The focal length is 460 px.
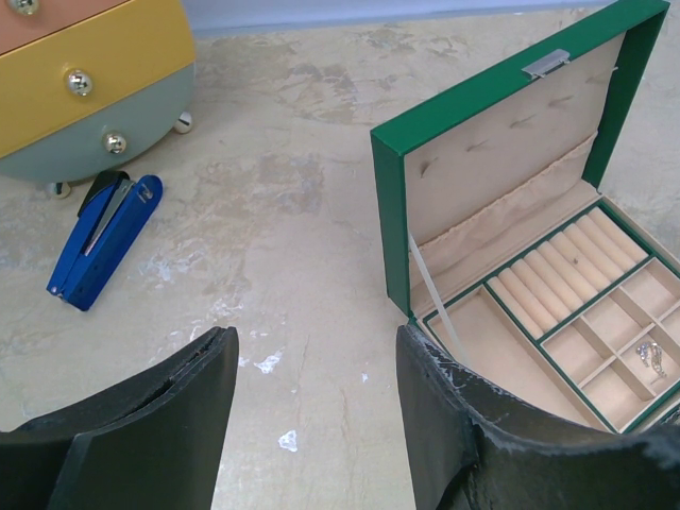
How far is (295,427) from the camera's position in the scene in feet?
1.283

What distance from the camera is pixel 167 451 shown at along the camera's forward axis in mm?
85

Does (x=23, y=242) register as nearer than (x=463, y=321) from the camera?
No

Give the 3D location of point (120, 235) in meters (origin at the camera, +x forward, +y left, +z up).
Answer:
(0.455, 0.220, 0.020)

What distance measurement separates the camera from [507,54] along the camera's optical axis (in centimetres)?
60.1

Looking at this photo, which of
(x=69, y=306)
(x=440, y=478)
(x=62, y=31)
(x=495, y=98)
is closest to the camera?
(x=440, y=478)

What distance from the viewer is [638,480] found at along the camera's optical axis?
36mm

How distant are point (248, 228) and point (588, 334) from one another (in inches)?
13.14

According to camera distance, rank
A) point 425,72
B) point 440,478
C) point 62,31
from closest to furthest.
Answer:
point 440,478 < point 62,31 < point 425,72

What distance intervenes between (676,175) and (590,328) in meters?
0.268

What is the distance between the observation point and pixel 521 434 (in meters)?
0.064

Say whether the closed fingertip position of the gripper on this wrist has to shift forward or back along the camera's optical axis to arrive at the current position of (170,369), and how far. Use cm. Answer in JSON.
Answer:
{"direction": "back", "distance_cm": 4.6}

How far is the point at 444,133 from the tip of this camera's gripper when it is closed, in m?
0.186

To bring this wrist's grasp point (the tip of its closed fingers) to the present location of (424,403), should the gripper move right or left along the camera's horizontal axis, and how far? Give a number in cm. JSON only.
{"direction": "right", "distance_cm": 2.7}

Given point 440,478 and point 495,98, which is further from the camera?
point 495,98

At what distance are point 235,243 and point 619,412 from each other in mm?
374

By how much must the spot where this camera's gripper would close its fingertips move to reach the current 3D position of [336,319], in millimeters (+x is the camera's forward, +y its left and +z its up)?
(288, -4, -35)

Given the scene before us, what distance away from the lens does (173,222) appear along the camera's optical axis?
19.13 inches

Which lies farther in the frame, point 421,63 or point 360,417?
point 421,63

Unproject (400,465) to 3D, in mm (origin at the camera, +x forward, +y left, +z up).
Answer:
(377, -50, -176)

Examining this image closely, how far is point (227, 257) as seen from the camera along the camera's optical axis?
0.467 meters

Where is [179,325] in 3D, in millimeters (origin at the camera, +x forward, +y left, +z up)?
(433, 154, -67)

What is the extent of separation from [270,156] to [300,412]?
0.285m

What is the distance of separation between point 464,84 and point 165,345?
1.112ft

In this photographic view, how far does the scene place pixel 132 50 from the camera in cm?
40.8

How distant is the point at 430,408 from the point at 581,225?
385mm

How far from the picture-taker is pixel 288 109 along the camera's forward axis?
558mm
